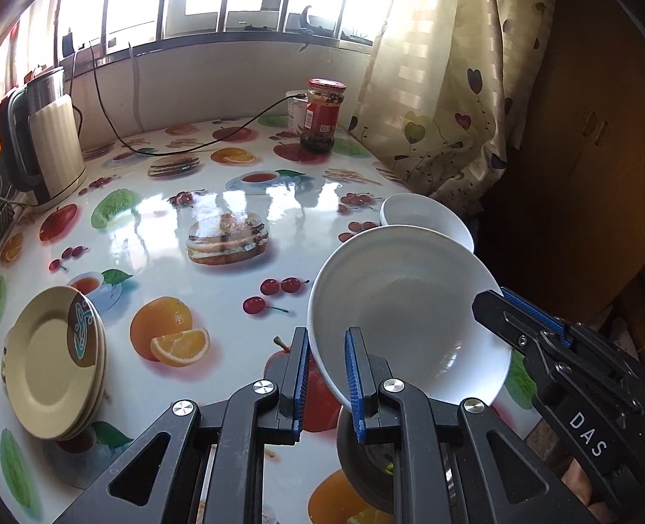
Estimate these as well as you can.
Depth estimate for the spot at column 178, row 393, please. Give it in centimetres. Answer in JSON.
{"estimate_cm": 16.7}
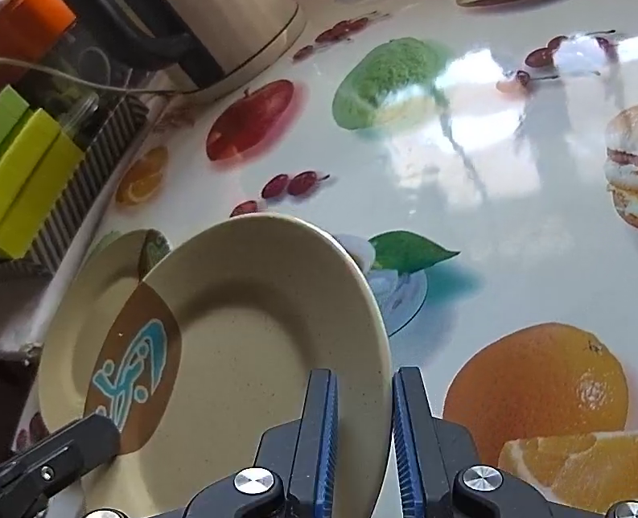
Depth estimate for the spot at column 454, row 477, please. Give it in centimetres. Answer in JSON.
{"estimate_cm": 7.9}
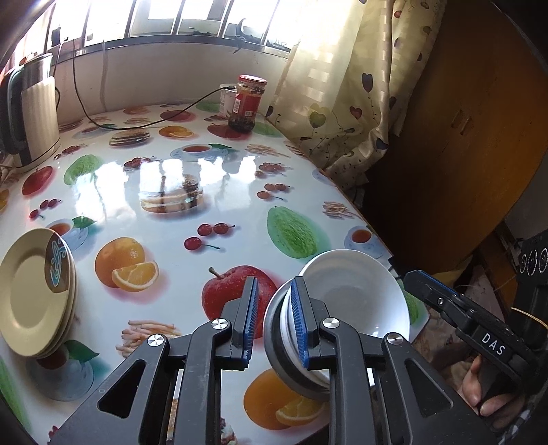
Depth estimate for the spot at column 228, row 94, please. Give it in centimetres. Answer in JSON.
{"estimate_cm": 43.8}
